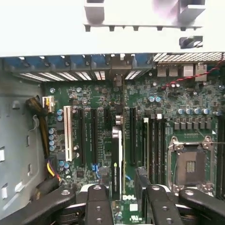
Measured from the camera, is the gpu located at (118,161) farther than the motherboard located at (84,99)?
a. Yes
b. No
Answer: b
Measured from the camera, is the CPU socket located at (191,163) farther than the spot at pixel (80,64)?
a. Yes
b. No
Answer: a
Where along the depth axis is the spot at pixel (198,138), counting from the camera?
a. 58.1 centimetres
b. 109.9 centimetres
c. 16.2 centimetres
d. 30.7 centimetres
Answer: d
